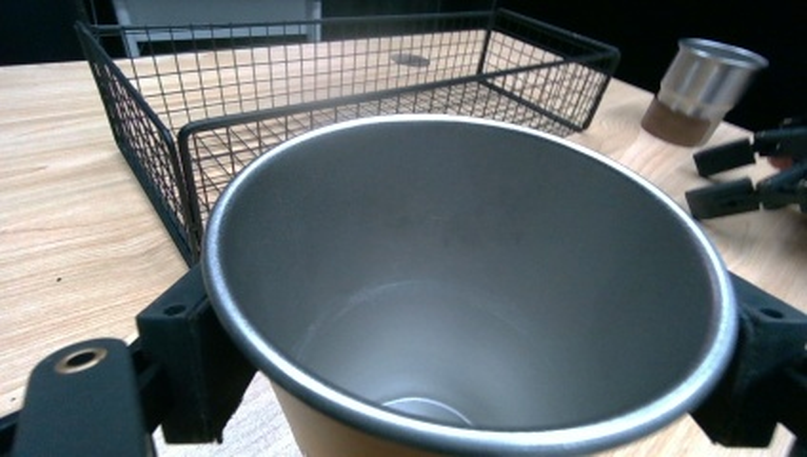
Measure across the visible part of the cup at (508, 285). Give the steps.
Physical size ≈ 8.0 cm
Endpoints: (208, 285), (731, 285)
Size in the image = 731 − 208 = 523 px
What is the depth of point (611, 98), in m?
0.501
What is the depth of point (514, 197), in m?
0.108
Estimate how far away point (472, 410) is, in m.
0.132
